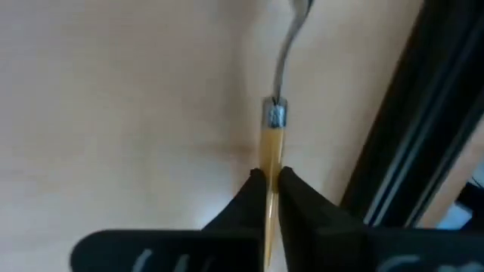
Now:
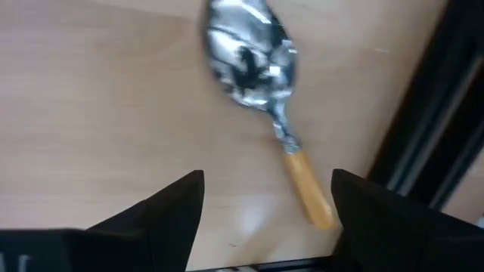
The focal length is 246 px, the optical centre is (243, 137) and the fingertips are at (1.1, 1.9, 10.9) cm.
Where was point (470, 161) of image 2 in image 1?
[461, 145]
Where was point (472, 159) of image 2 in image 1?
[464, 143]
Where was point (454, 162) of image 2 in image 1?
[445, 151]
